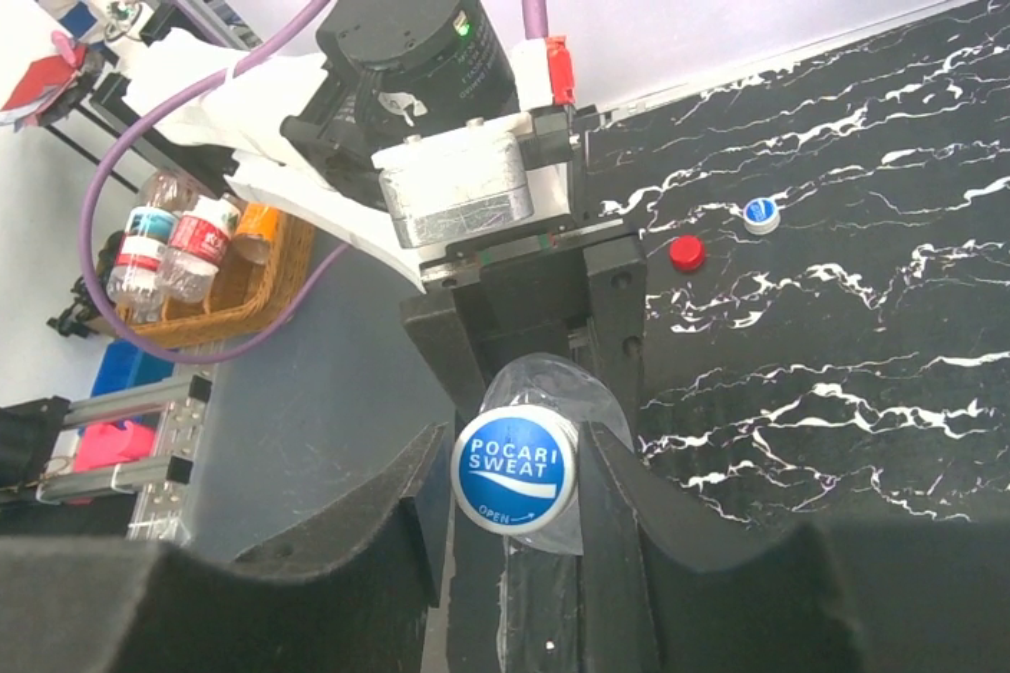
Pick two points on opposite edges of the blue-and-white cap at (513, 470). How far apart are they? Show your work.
Real span ~ 2.8 cm
Endpoints: (513, 406), (513, 534)
Apparent span = 534 - 406 = 128 px
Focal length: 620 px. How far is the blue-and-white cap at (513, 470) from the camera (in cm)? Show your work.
Depth = focal length * real span / apparent span = 620 * 2.8 / 128 = 13.6 cm
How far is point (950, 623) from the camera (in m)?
0.031
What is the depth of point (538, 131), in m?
0.182
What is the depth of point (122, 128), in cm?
42.8
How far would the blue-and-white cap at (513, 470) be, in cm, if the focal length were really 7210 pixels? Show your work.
Depth = focal length * real span / apparent span = 7210 * 2.8 / 128 = 157.7 cm
